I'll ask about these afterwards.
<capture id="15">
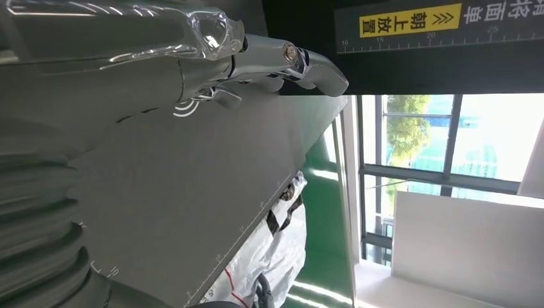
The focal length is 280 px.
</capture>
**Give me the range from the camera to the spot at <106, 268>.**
201 mm

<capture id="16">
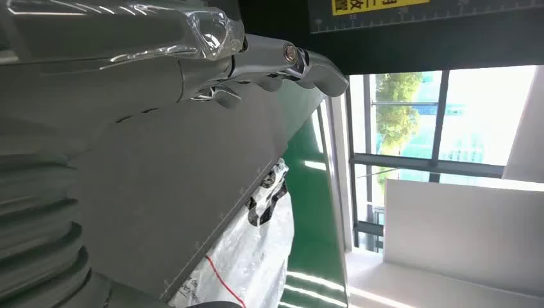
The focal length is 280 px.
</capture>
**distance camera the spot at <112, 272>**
225 mm

